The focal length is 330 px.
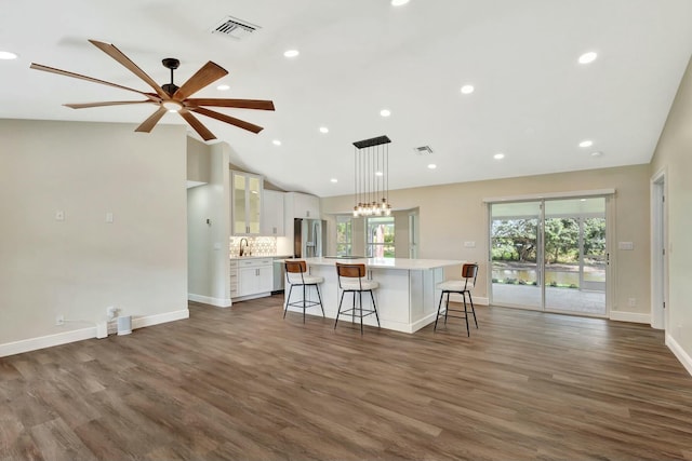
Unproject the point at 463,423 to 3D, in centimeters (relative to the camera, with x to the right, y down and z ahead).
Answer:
(81, 134, 231)

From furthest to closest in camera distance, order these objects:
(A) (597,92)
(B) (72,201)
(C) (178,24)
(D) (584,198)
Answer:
(D) (584,198) → (B) (72,201) → (A) (597,92) → (C) (178,24)

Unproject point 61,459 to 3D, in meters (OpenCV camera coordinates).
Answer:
(-1.69, 1.36, 1.98)

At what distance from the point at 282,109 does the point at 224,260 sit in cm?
312

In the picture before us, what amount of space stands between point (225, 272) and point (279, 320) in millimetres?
1698

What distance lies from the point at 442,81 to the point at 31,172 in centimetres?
491

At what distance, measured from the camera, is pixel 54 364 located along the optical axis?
3479 mm

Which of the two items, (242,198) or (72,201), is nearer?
(72,201)

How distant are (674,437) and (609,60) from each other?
3.14 metres

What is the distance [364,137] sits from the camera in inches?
206

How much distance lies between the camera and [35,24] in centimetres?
233

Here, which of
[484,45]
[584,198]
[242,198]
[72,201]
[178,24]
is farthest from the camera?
[242,198]

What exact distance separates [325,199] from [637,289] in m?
6.43

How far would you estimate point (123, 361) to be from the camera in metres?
3.54

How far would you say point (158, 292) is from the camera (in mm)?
5035

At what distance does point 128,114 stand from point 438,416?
488 centimetres

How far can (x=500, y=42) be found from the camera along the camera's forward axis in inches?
117

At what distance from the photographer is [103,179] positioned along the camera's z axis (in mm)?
4516

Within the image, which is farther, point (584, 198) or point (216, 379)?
point (584, 198)

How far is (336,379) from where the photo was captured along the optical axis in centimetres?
304

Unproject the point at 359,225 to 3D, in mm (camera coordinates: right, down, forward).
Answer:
(373, -149, 9211)

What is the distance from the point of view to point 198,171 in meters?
6.21

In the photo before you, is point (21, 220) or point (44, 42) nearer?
point (44, 42)
